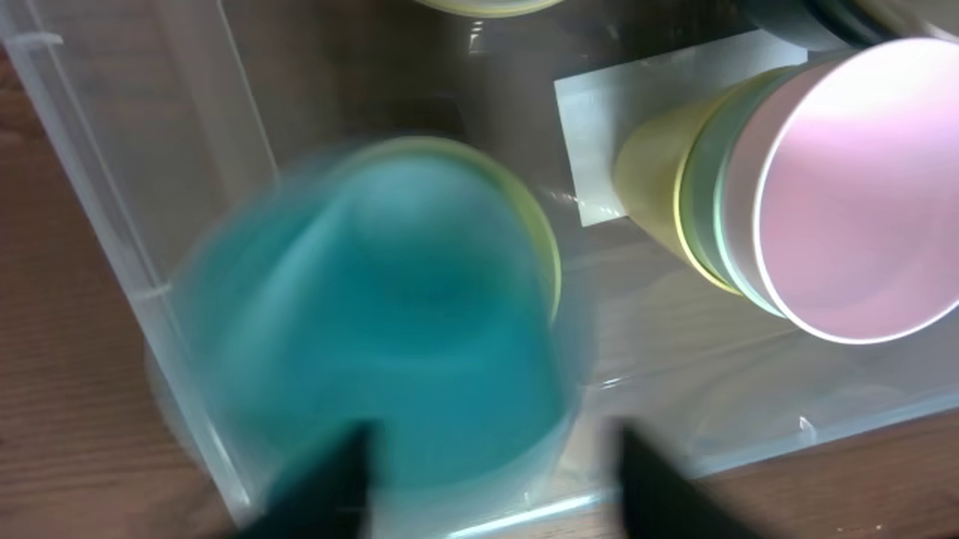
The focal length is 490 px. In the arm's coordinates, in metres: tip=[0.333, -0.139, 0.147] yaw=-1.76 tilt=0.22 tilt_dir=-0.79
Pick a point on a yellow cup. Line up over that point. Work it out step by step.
Yellow cup: pixel (654, 154)
Spot straight below the gripper: (442, 254)
Gap right in the image ≈ 0.079 m
Gap up in the image ≈ 0.052 m
Image right, in the arm's axes = (cos(yaw), sin(yaw)) = (cos(-1.76), sin(-1.76)) = (-0.188, -0.982)
Image up, in the arm's axes = (-sin(yaw), cos(yaw)) = (0.982, -0.188)
Move = gap right * image right + gap up * image up = 0.079 * (-0.188, -0.982) + 0.052 * (0.982, -0.188) = (0.036, -0.087) m
Goal = tip + move = (0.333, -0.139) + (0.036, -0.087) = (0.369, -0.226) m
Distance to move = sqrt(0.036^2 + (-0.087)^2) = 0.094 m
Lined up before moving (within 0.02 m)? 0.094 >= 0.02, so no
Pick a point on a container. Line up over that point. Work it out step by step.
Container: pixel (833, 252)
Spot straight below the gripper: (442, 254)
Gap right in the image ≈ 0.104 m
Gap up in the image ≈ 0.027 m
Image right, in the arm's axes = (cos(yaw), sin(yaw)) = (cos(-1.76), sin(-1.76)) = (-0.188, -0.982)
Image up, in the arm's axes = (-sin(yaw), cos(yaw)) = (0.982, -0.188)
Move = gap right * image right + gap up * image up = 0.104 * (-0.188, -0.982) + 0.027 * (0.982, -0.188) = (0.007, -0.107) m
Goal = tip + move = (0.333, -0.139) + (0.007, -0.107) = (0.340, -0.246) m
Distance to move = sqrt(0.007^2 + (-0.107)^2) = 0.107 m
Lined up before moving (within 0.02 m)? 0.107 >= 0.02, so no
